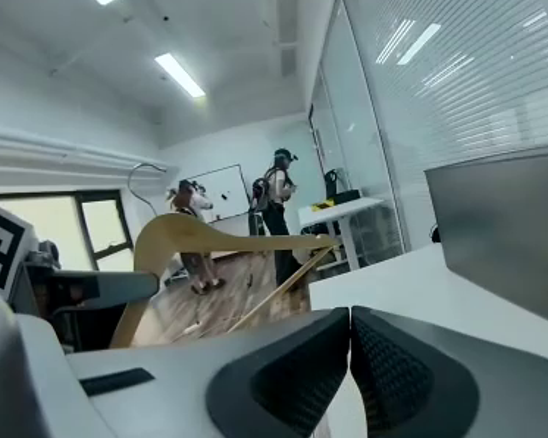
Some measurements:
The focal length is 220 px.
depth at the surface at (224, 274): 12.4 ft
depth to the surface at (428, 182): 1.2 ft
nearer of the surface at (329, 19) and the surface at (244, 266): The surface at (329, 19)
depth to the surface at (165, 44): 9.0 ft
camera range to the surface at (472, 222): 0.9 ft
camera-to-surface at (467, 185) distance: 0.9 ft
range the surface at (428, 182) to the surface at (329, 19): 6.5 ft
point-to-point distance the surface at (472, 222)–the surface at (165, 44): 13.2 ft
